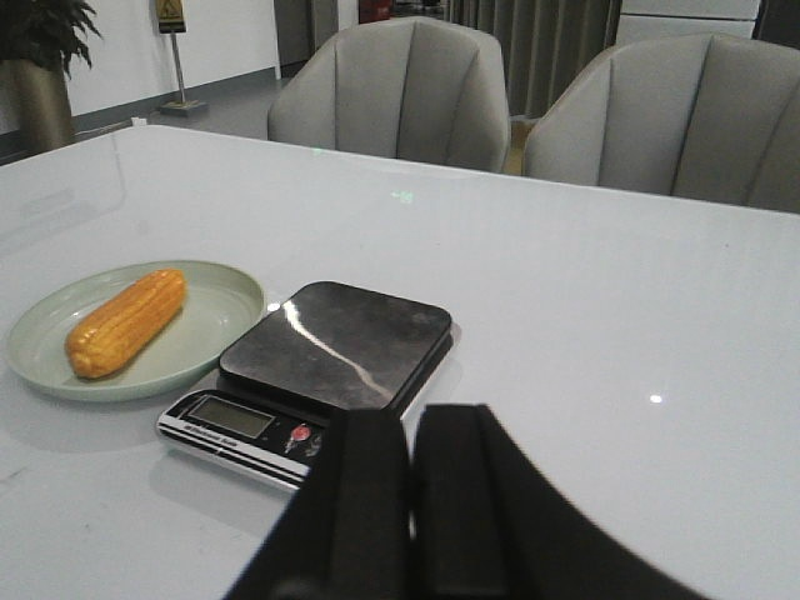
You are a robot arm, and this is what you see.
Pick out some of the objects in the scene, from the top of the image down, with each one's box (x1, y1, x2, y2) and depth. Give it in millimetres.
beige upholstered chair: [268, 18, 510, 171], 1228 mm
beige upholstered chair: [524, 34, 800, 212], 1027 mm
pale green plate: [6, 261, 266, 401], 558 mm
orange corn cob: [65, 269, 186, 379], 454 mm
black digital scale: [156, 282, 452, 490], 414 mm

